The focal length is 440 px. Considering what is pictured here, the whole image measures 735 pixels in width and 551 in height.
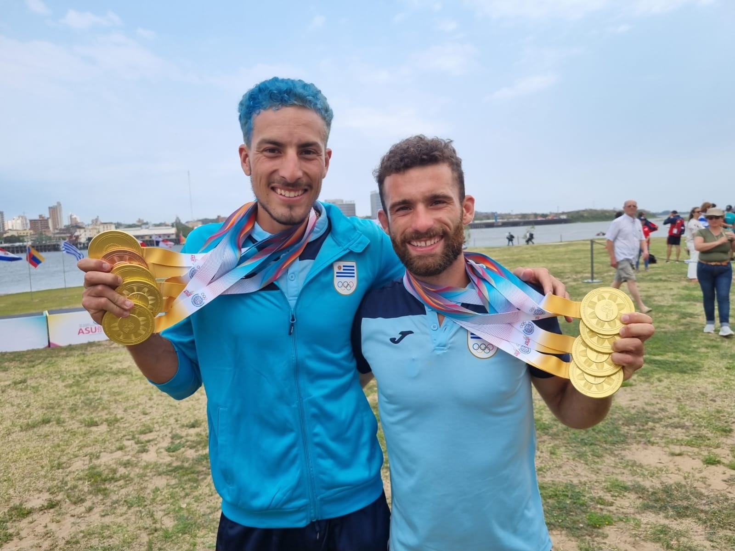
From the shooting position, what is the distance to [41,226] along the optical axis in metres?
51.9

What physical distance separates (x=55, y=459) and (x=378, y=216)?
5.12 meters

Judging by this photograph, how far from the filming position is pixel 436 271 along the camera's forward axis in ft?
6.03

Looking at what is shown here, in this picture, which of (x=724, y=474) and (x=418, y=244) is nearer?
(x=418, y=244)

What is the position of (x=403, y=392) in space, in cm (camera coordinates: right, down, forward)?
(15, 47, 178)

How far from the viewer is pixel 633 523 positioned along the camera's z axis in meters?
3.33

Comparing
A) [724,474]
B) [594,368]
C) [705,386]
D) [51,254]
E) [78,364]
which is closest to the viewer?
[594,368]

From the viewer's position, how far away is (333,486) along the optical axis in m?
1.90

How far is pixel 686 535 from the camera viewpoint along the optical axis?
10.4 ft

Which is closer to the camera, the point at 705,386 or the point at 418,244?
the point at 418,244

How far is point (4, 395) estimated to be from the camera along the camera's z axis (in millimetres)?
6949

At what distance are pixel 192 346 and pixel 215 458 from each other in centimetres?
53

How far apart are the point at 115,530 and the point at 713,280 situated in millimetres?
9073

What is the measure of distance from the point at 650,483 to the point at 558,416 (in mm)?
2684

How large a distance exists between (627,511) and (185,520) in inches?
142

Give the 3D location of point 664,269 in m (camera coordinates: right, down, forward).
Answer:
(10.07, -0.21, 14.99)

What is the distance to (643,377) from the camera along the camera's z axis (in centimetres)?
603

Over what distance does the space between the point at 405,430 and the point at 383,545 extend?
611mm

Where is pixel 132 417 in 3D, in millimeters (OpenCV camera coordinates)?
(-3183, 1923, 5992)

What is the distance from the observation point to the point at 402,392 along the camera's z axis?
1.78m

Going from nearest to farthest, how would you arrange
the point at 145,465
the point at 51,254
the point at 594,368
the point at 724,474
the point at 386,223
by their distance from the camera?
the point at 594,368, the point at 386,223, the point at 724,474, the point at 145,465, the point at 51,254

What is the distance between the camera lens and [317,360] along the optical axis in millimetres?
1930

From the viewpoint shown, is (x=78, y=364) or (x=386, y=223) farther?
(x=78, y=364)
